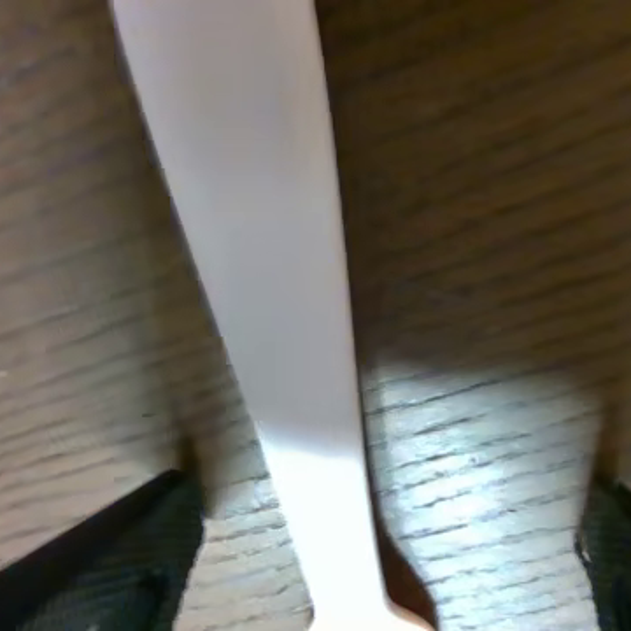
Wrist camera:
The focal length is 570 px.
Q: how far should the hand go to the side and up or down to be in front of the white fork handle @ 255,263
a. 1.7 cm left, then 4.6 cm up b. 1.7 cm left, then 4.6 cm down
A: a
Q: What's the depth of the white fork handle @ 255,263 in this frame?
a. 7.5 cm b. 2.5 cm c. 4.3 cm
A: a
